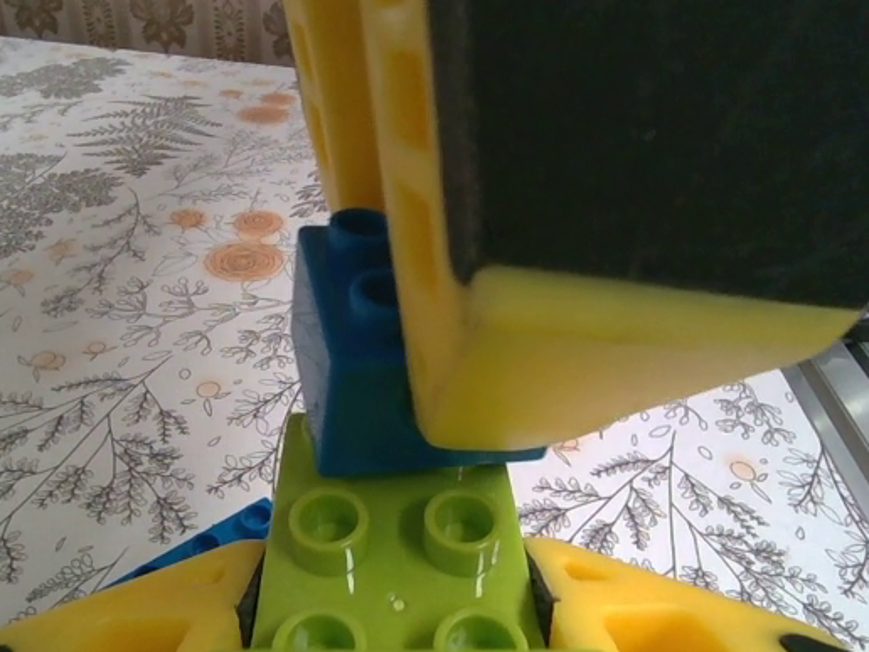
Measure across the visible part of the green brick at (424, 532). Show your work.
True size ≈ 3.0 cm
Endpoints: (271, 532), (519, 532)
Apparent size = 519 - 271 = 248 px
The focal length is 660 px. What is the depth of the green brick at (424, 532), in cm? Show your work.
Distance from the camera = focal length · true size / apparent size = 660 · 3.0 / 248 = 8.0 cm
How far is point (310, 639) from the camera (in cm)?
6.8
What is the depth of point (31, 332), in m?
0.274
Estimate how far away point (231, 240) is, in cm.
34.8
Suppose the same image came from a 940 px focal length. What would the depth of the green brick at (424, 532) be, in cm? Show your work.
Distance from the camera = focal length · true size / apparent size = 940 · 3.0 / 248 = 11.4 cm
